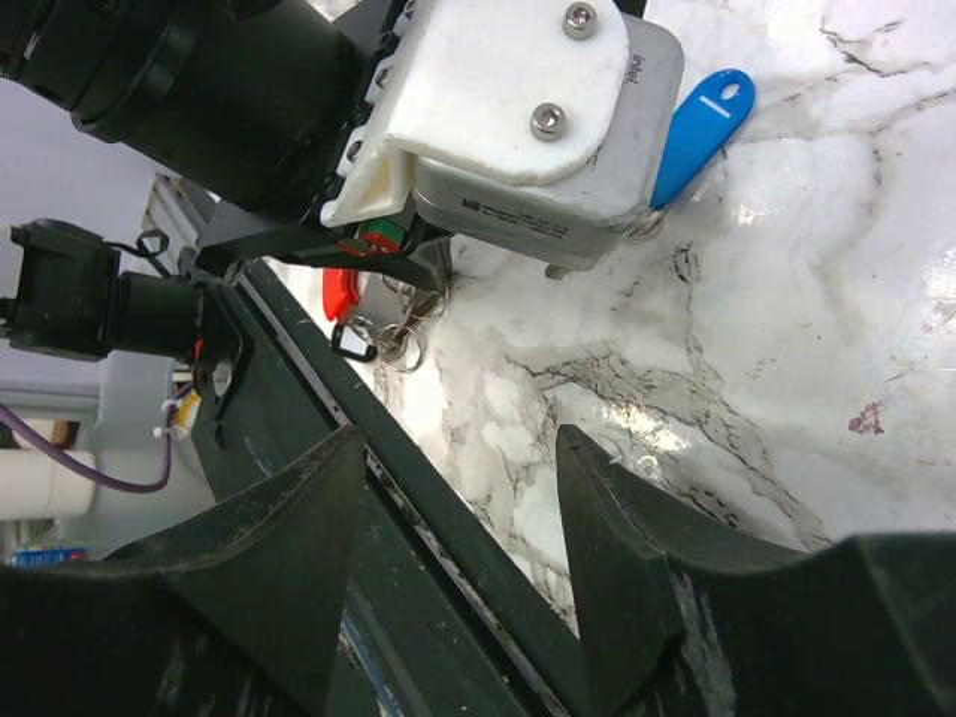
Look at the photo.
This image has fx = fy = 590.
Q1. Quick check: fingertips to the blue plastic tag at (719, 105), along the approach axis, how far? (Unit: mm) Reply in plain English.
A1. Only counting the approach direction, the blue plastic tag at (719, 105) is forward of the fingertip plane by 95mm.

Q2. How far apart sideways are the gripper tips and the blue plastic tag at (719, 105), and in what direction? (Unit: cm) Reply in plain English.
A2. The side-to-side move that centers the gripper on the blue plastic tag at (719, 105) is 8.0cm right.

